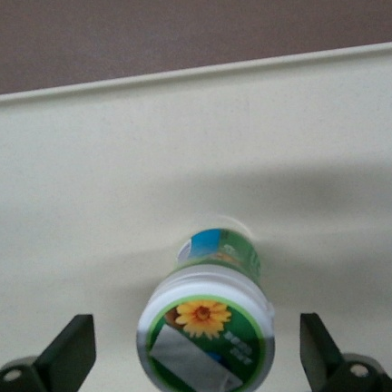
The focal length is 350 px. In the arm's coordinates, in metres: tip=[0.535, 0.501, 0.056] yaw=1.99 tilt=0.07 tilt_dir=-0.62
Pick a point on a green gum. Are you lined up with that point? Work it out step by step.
Green gum: pixel (206, 341)
Going straight down, the gripper lands at: (199, 316)
Error right in the picture ≈ 0.006 m
Error up in the picture ≈ 0.001 m
Picture right, in the arm's axes = (cos(yaw), sin(yaw)) = (cos(1.99), sin(1.99)) = (-0.407, 0.913)
Picture up, in the arm's axes = (-sin(yaw), cos(yaw)) = (-0.913, -0.407)
Move = error right · picture right + error up · picture up = 0.006 · (-0.407, 0.913) + 0.001 · (-0.913, -0.407) = (-0.003, 0.005) m
Target = tip + move = (0.535, 0.501) + (-0.003, 0.005) = (0.532, 0.506) m
Length of the move = √((-0.003)² + 0.005²) = 0.006 m
Lined up (within 0.02 m)? 0.006 < 0.02, so yes
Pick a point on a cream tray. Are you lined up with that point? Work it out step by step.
Cream tray: pixel (380, 160)
Going straight down, the gripper lands at: (199, 316)
Error right in the picture ≈ 0.100 m
Error up in the picture ≈ 0.064 m
Picture right, in the arm's axes = (cos(yaw), sin(yaw)) = (cos(1.99), sin(1.99)) = (-0.407, 0.913)
Picture up, in the arm's axes = (-sin(yaw), cos(yaw)) = (-0.913, -0.407)
Move = error right · picture right + error up · picture up = 0.100 · (-0.407, 0.913) + 0.064 · (-0.913, -0.407) = (-0.099, 0.065) m
Target = tip + move = (0.535, 0.501) + (-0.099, 0.065) = (0.436, 0.566) m
Length of the move = √((-0.099)² + 0.065²) = 0.118 m
Lined up (within 0.02 m)? 0.118 ≥ 0.02, so no
